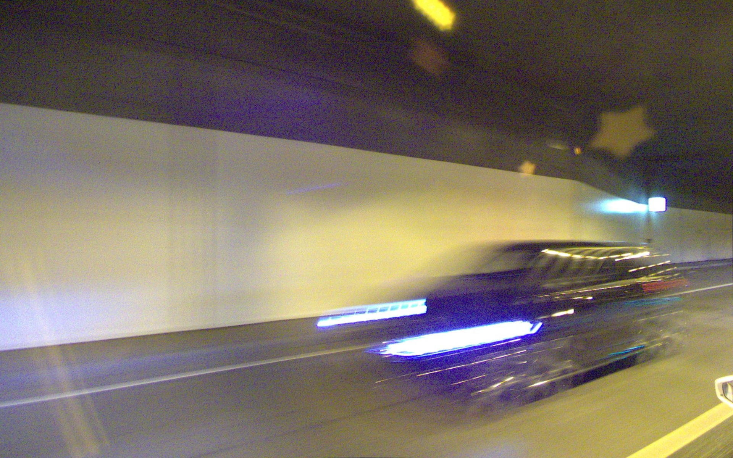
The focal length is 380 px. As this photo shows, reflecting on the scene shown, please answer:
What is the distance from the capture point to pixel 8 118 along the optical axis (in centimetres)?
429

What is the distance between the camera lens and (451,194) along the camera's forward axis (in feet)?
25.7

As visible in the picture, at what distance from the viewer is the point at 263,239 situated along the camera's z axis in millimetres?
5750

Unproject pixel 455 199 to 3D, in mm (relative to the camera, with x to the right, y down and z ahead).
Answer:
(1801, -662, 7879)

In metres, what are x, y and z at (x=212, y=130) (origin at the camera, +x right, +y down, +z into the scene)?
(-2.22, -1.38, 5.33)

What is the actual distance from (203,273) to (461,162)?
541cm

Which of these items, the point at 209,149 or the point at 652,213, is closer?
the point at 209,149

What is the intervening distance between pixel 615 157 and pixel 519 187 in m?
8.14

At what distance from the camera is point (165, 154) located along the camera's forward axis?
506 cm

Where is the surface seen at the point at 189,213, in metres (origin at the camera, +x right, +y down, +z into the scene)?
(-2.49, -0.24, 5.21)

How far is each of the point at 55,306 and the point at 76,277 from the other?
38 cm

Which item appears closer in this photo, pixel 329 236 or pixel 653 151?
pixel 329 236

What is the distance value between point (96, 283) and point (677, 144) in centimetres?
1930

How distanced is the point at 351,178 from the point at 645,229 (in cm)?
1769

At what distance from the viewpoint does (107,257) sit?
15.6 ft

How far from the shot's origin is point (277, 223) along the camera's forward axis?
19.2 feet

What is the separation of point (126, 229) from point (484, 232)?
6.67 metres

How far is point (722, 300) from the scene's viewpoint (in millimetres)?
8547

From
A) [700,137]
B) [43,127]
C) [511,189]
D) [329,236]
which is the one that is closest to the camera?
[43,127]

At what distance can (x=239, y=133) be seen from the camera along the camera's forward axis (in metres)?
5.59

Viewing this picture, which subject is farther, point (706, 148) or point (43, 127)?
point (706, 148)

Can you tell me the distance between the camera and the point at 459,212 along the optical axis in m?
7.93

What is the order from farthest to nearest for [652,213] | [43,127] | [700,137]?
[652,213] → [700,137] → [43,127]
